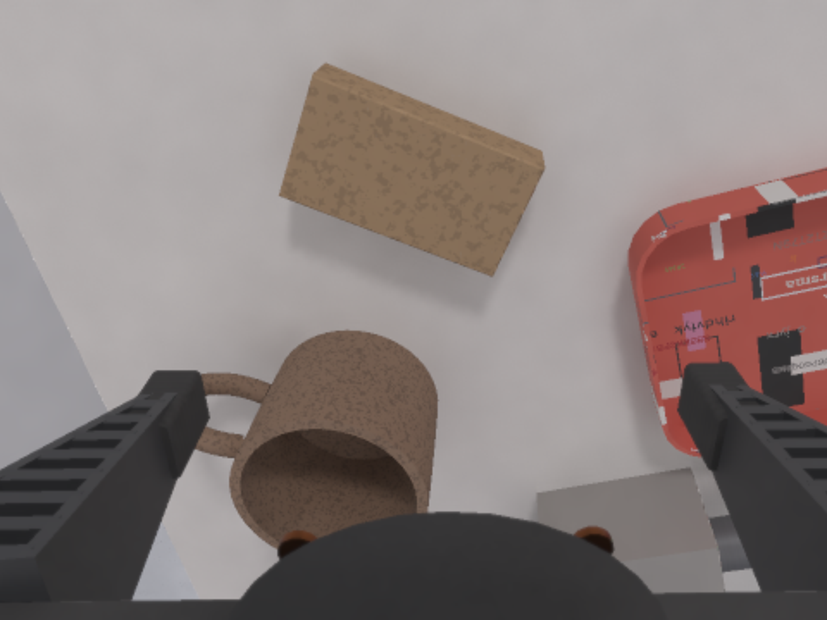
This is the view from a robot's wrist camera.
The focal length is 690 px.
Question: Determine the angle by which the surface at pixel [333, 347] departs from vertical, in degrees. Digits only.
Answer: 1

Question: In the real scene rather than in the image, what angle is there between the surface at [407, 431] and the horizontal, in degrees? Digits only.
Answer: 90

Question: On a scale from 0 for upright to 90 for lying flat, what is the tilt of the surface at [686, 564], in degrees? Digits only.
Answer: 90

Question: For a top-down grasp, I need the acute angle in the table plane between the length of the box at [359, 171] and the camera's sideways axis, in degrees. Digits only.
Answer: 20

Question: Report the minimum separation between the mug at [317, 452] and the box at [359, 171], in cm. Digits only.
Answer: 5.7

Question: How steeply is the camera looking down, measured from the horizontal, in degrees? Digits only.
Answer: 59

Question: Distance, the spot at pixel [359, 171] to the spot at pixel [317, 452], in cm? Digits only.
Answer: 15.4

